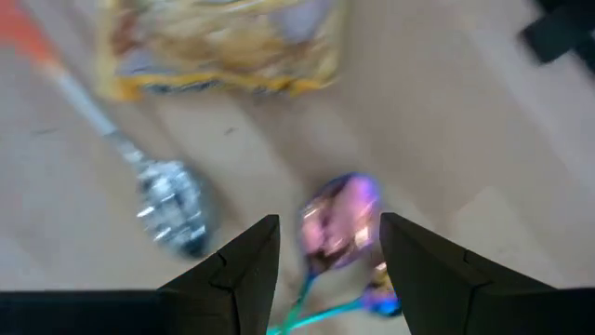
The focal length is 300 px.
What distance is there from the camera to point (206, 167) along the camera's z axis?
18.3cm

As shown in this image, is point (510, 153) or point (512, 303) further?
point (510, 153)

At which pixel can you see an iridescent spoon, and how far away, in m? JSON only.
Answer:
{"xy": [339, 223], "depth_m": 0.164}

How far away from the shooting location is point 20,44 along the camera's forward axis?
0.181 metres

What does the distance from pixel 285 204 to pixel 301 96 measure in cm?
6.6

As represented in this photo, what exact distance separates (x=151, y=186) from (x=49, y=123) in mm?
78

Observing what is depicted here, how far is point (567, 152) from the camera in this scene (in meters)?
0.183

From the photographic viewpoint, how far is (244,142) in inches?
7.22

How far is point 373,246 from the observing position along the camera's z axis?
0.570 feet

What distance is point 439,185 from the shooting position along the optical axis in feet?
0.600

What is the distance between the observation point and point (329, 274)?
18.2 centimetres

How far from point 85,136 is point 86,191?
34mm

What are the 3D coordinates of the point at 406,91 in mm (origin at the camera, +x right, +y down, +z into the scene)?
(65, -48, 183)

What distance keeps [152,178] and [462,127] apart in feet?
0.616

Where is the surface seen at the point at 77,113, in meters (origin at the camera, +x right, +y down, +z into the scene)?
(-0.136, -0.035, 0.182)

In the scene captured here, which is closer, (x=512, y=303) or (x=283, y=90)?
(x=512, y=303)

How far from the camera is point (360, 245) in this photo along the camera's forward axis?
0.168 metres

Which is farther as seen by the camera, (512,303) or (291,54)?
(291,54)
